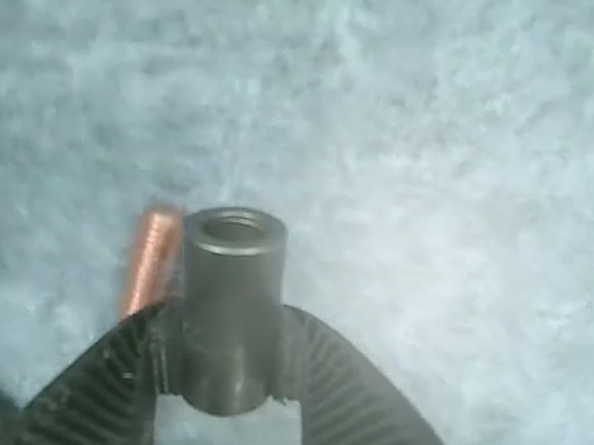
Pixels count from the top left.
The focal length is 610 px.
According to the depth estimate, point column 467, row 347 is 13.4 cm from the camera.
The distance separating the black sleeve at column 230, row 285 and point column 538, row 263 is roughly 6.4 cm.
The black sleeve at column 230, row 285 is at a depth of 10.3 cm.
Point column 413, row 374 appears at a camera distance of 13.6 cm.
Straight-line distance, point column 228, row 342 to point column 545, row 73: 7.5 cm.
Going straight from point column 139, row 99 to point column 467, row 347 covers 8.5 cm.
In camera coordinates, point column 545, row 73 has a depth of 11.4 cm.
